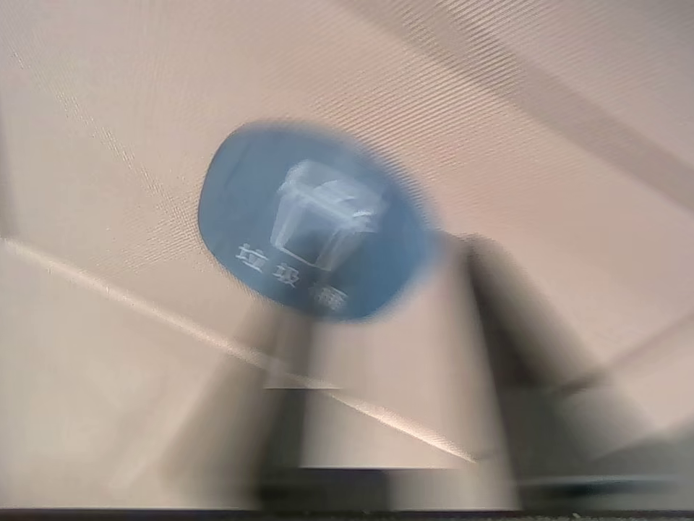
From where this photo was taken, how far away is the spot at <571, 345> (meters)?
0.220 meters
Tell me the distance between the camera and the spot at <559, 333>. Measure in meters.
0.217 meters
Looking at this photo, what's the depth of the spot at <318, 192> (meters)?
0.196 meters
whats closer to the camera the spot at <497, 93> or the spot at <384, 150>
The spot at <497, 93>
